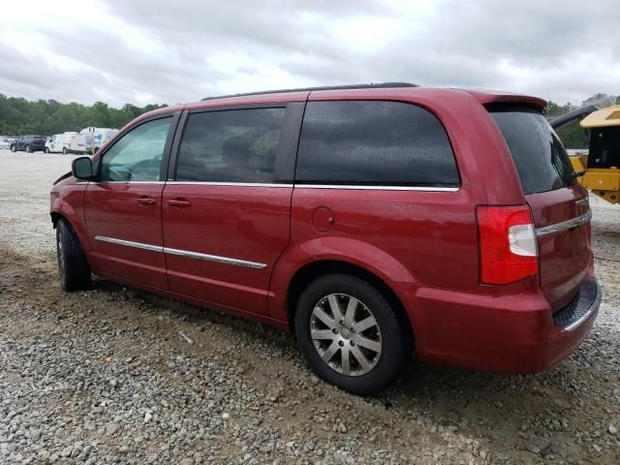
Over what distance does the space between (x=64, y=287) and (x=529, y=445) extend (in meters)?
4.03

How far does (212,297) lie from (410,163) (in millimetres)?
1717

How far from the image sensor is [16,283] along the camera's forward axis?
4.93 meters

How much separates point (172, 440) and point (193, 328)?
1393 millimetres

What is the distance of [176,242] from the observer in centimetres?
361

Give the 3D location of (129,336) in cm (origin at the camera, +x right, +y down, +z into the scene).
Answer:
(-133, 77, 373)

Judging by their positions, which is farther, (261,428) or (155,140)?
(155,140)

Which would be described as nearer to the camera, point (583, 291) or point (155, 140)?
point (583, 291)

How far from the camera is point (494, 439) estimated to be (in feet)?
8.42

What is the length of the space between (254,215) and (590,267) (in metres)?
2.16

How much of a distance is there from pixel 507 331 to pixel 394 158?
1.02 metres

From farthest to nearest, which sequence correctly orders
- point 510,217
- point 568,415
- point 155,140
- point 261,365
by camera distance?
point 155,140 > point 261,365 > point 568,415 > point 510,217

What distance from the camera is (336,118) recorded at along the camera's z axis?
2926mm

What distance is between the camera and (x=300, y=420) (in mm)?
2717

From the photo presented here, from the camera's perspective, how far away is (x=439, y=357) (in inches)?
102

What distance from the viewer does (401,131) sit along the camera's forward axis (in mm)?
2672

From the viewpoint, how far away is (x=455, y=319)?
8.09 feet

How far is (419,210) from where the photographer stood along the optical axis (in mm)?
2496

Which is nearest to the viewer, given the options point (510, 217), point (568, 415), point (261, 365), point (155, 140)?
point (510, 217)

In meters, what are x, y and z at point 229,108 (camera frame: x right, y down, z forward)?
(-0.55, -0.85, 3.46)

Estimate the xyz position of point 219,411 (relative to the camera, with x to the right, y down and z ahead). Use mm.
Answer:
(-499, 984, 2783)

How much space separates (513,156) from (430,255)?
653 mm
